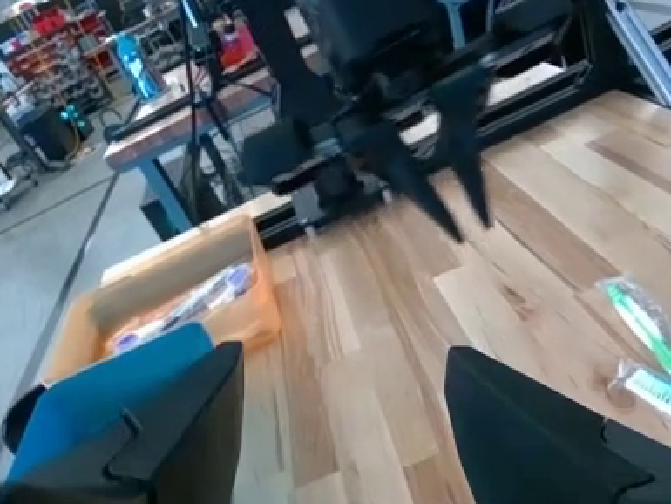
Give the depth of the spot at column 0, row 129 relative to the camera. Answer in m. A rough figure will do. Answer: 5.20 m
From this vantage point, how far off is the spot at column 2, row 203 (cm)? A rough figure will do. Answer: 541 cm
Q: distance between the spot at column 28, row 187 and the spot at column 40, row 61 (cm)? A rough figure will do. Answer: 123 cm
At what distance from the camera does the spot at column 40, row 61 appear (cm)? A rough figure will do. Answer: 507 cm
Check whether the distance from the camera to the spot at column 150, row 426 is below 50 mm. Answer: no
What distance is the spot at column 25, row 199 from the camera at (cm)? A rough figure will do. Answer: 531 cm
